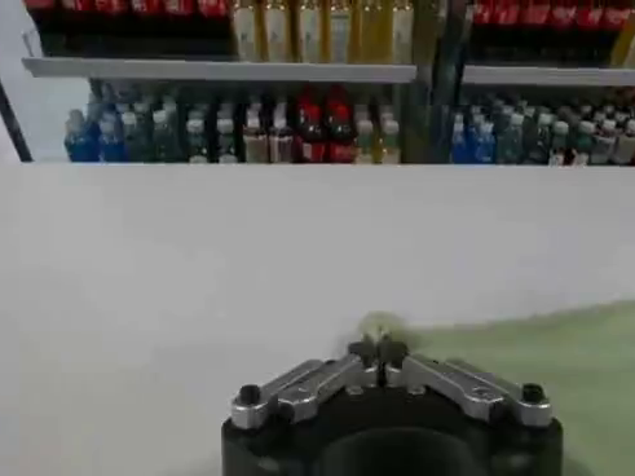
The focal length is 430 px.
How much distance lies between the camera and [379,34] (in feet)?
3.300

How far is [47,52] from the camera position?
3.276 feet

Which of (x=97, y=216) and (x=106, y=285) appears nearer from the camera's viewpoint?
(x=106, y=285)

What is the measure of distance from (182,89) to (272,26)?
38.6 cm

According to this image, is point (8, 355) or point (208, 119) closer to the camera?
point (8, 355)

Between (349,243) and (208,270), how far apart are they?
0.096m

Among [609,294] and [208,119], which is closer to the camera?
[609,294]

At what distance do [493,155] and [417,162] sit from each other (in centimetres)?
24.1

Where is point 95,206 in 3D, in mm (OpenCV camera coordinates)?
(-169, -24, 339)

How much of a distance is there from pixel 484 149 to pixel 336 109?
1.365 feet

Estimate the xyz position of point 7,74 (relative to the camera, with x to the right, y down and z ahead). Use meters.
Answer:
(-1.001, -0.530, 1.467)

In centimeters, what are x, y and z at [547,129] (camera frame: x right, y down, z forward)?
(62.8, -29.5, 111.6)

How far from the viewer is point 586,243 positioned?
0.300 m

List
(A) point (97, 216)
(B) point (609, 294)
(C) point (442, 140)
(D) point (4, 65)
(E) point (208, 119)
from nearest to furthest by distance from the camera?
(B) point (609, 294) < (A) point (97, 216) < (C) point (442, 140) < (E) point (208, 119) < (D) point (4, 65)

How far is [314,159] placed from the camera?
3.735 ft

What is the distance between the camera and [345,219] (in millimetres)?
325

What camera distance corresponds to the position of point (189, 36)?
39.83 inches

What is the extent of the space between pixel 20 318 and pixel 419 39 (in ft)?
3.250

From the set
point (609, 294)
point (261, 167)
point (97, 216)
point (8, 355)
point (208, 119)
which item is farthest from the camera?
point (208, 119)

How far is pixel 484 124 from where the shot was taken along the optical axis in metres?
1.142

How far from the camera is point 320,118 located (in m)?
1.111

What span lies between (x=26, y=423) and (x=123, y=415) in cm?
3.9

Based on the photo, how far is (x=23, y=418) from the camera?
0.194 meters
